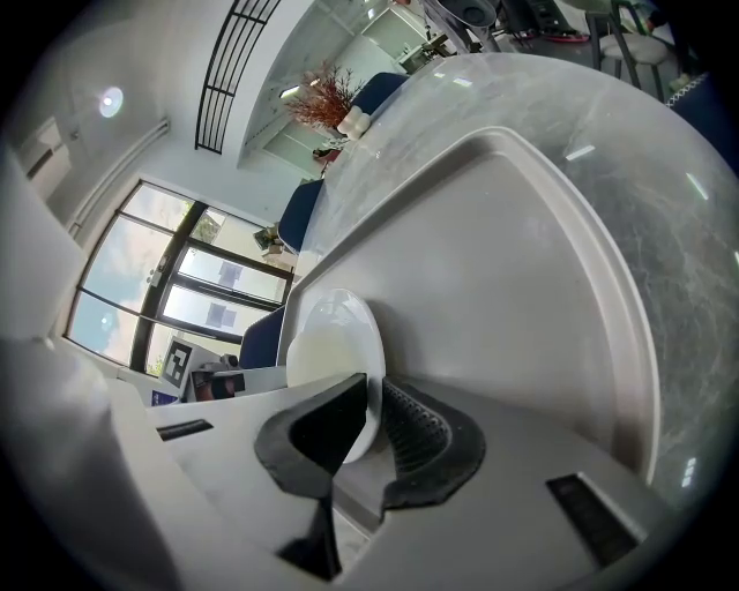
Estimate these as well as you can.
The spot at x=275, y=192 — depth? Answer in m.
Roughly 3.648 m.

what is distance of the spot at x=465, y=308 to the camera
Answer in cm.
9.2 cm.

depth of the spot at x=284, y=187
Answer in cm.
About 384.5 cm.

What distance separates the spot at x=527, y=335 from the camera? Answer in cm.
Around 6.3 cm.

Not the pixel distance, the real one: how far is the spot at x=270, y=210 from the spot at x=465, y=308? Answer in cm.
451.5 cm

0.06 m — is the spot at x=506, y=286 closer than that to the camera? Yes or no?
No

